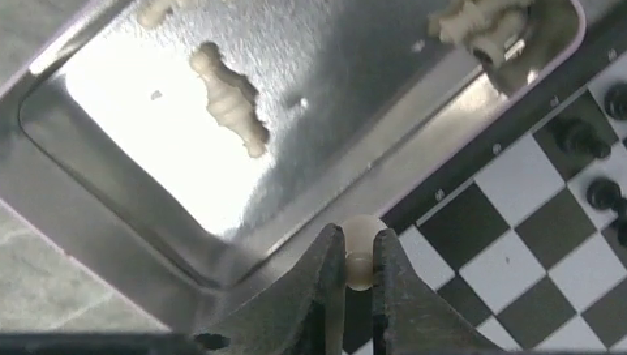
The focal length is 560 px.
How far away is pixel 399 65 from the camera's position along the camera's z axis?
0.769ft

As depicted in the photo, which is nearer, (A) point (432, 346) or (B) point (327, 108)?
(A) point (432, 346)

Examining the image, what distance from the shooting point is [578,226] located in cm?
24.9

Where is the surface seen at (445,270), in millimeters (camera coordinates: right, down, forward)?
(60, 42, 252)

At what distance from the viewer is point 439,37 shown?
0.22 m

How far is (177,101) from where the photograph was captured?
0.23 meters

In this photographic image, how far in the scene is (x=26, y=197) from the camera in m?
0.21

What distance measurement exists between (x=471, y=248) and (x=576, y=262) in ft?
0.18

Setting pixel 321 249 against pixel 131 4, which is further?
pixel 131 4

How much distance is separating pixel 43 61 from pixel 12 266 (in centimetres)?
9.1

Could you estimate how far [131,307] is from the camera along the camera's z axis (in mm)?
267

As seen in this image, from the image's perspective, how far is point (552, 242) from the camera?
0.824 feet

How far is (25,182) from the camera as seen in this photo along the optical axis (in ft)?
0.72

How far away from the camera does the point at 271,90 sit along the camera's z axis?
0.773 feet

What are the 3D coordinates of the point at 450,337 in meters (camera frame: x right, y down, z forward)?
(0.018, 0.021, 0.074)

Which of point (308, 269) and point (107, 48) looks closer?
point (308, 269)

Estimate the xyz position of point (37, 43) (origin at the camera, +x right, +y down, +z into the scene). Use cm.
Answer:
(-10.4, -5.1, 22.7)

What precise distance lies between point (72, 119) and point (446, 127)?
0.15 metres

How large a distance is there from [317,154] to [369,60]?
0.05m

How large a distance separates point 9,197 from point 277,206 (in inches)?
3.91

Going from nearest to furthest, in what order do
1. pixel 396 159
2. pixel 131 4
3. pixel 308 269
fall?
1. pixel 308 269
2. pixel 131 4
3. pixel 396 159

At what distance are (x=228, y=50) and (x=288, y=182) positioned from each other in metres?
0.06

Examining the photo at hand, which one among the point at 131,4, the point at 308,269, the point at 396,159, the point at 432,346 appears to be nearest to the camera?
the point at 432,346
